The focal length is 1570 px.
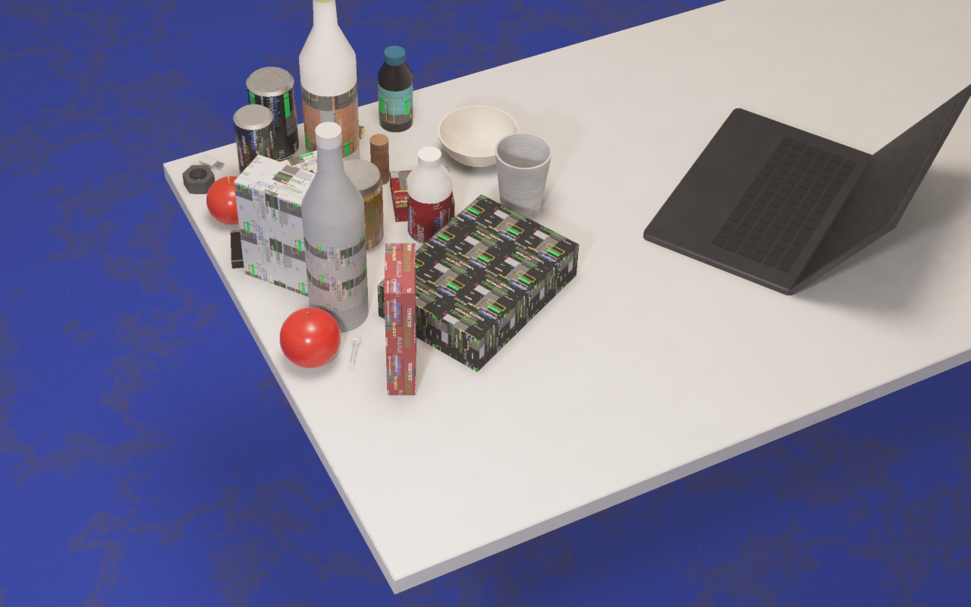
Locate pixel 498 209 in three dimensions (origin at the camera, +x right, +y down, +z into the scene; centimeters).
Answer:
(1.7, -12.6, 209.2)

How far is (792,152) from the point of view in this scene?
2259 millimetres

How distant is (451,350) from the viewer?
1.971m

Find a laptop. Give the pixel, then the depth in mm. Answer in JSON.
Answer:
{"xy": [793, 197], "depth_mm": 2191}

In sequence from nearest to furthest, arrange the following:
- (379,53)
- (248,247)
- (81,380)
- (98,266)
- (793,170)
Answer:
1. (248,247)
2. (793,170)
3. (81,380)
4. (98,266)
5. (379,53)

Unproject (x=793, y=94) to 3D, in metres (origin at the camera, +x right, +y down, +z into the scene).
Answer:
(0.465, -0.316, 2.376)

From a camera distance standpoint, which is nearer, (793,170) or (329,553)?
(793,170)

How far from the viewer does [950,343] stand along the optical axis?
201.9 centimetres

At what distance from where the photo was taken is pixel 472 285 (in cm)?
198.9

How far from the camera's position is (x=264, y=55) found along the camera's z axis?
3637 mm

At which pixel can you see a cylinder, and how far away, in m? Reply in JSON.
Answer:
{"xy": [380, 155], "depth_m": 2.169}

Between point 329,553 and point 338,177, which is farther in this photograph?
point 329,553

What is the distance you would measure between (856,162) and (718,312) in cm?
37.1

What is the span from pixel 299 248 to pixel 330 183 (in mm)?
164

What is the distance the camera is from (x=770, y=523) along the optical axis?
2.731 metres

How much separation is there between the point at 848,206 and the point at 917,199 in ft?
0.444

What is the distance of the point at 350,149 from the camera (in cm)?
218.5

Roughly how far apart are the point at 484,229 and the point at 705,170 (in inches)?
14.44

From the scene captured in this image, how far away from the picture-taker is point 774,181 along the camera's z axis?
2213mm
